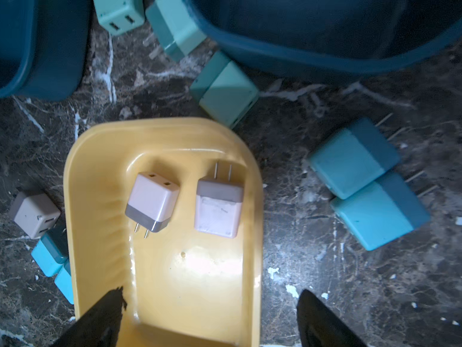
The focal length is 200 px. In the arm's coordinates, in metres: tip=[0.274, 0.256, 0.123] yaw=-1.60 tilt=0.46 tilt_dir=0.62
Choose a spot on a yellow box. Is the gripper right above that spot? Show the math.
Yellow box: pixel (85, 202)
Where the gripper would land: (236, 235)
Gap right in the image ≈ -0.142 m
Gap up in the image ≈ 0.022 m
Image right, in the arm's axes = (cos(yaw), sin(yaw)) = (cos(-1.60), sin(-1.60)) = (-0.029, -1.000)
Image up, in the arm's axes = (-sin(yaw), cos(yaw)) = (1.000, -0.029)
Move = gap right * image right + gap up * image up = -0.142 * (-0.029, -1.000) + 0.022 * (1.000, -0.029) = (0.026, 0.141) m
New position = tip + move = (0.274, 0.256) + (0.026, 0.141) = (0.300, 0.397) m
Distance to move = sqrt(0.026^2 + 0.141^2) = 0.143 m
Lined up (within 0.02 m)? 0.143 >= 0.02, so no
